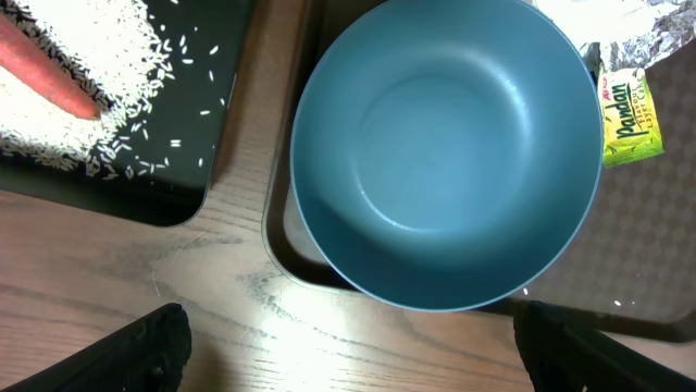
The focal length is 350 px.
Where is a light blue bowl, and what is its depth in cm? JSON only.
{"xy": [446, 159], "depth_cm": 27.1}
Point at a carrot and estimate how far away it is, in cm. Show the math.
Location: (27, 63)
Opposite edges: (31, 87), (53, 62)
Apparent size = sqrt((53 - 31)^2 + (87 - 62)^2) = 33 px
Real size: about 2.0 cm
Distance from the camera = focal length * real size / apparent size = 350 * 2.0 / 33 = 21.2 cm
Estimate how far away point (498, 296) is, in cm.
23.8
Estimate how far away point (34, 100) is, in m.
0.23
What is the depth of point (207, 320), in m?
0.28
